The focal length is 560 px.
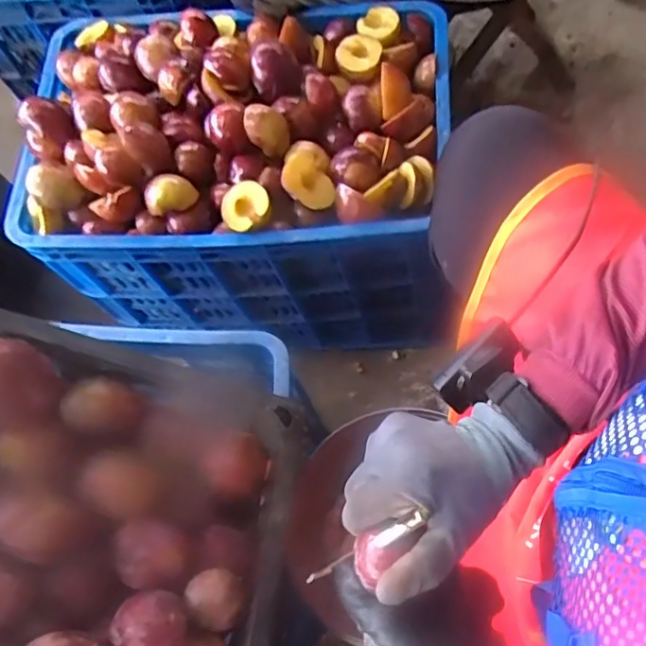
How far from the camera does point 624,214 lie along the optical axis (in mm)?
452

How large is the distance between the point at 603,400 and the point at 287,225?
0.502m

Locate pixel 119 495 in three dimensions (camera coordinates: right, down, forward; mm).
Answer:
(-162, 146, 486)

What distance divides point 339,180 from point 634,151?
65.2cm

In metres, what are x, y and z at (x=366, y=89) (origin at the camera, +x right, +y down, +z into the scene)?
(0.065, -0.275, 0.772)

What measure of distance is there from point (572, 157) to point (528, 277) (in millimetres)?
730

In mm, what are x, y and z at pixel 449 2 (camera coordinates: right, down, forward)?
(201, -459, 928)

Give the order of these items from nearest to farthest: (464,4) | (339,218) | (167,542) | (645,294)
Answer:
(645,294), (167,542), (339,218), (464,4)

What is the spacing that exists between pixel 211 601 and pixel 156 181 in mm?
483

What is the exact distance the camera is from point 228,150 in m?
0.773

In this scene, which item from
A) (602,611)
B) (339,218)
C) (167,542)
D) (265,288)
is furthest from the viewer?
(265,288)

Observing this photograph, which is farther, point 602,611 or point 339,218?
point 339,218

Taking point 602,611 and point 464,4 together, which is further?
point 464,4

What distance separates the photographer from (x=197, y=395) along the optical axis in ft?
1.708

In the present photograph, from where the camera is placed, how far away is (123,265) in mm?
830

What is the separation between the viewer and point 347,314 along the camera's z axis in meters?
0.882

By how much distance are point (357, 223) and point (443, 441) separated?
0.410 metres

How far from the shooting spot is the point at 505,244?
48.1cm

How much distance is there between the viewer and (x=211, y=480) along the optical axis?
0.513 m

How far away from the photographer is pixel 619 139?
103.7 centimetres

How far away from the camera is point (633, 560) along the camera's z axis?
8.45 inches

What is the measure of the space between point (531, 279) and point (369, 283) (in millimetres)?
354

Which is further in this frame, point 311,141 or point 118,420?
point 311,141
